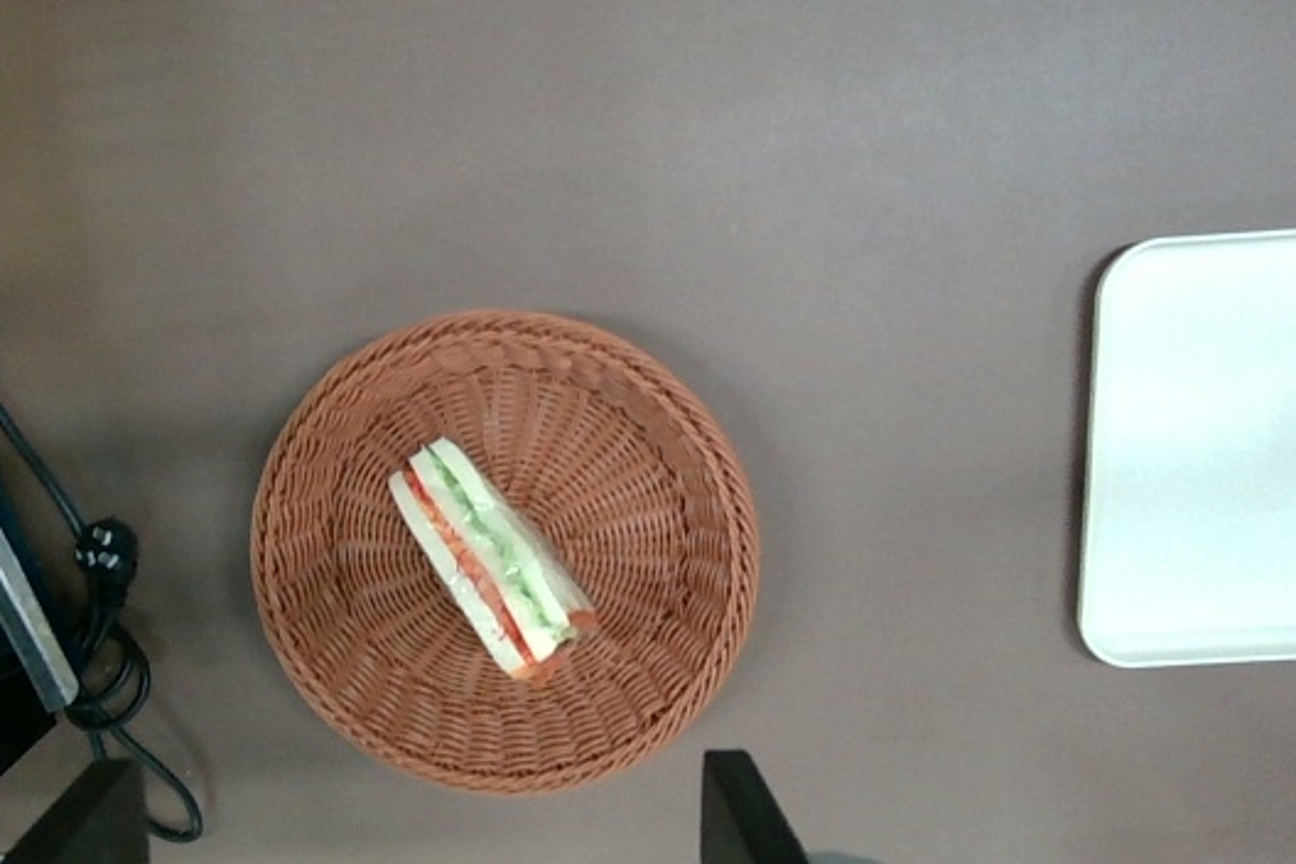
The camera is 578 mm above the work surface.
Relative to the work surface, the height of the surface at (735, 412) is 0 mm.
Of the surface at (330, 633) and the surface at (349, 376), the surface at (330, 633) is lower.
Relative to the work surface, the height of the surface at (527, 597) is 107 mm.
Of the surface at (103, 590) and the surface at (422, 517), the surface at (103, 590) is lower.
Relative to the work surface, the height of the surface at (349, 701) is 45 mm.
